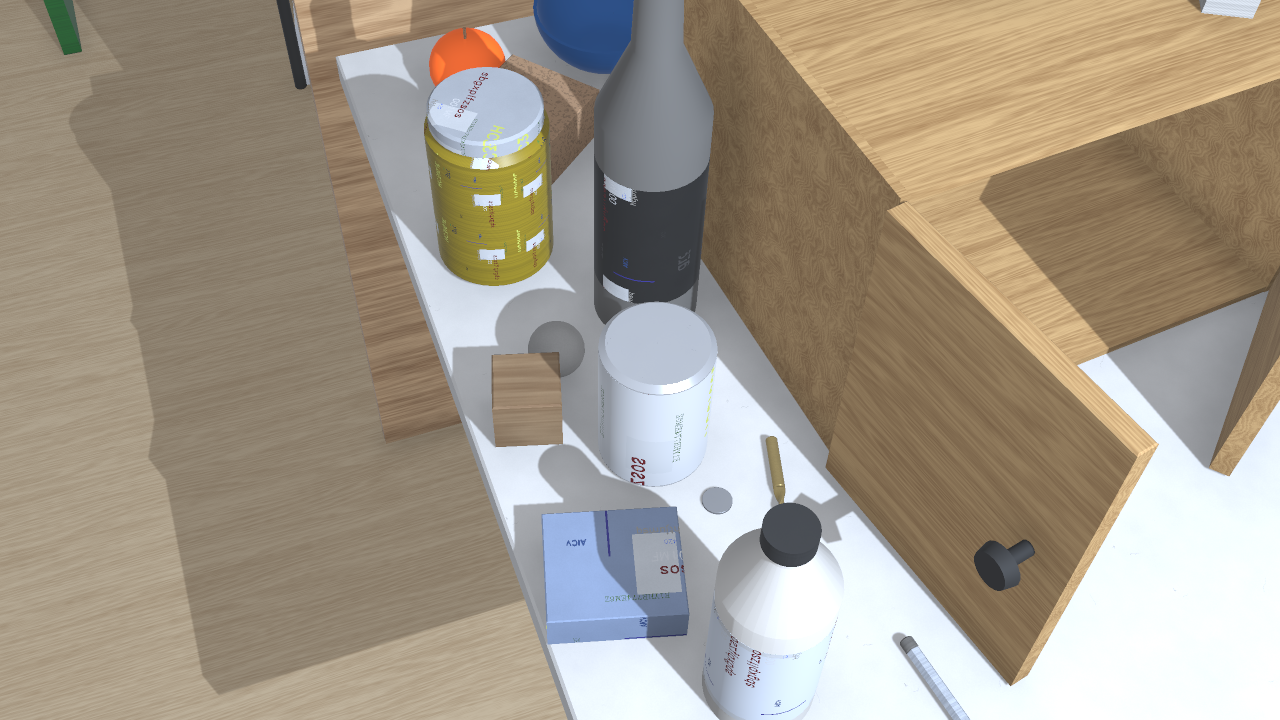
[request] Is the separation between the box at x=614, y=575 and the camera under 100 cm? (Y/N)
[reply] Y
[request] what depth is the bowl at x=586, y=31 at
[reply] about 120 cm
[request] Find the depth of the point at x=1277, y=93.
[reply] about 96 cm
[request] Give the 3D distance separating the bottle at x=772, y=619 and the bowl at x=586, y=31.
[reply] about 66 cm
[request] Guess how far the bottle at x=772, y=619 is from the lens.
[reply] about 70 cm
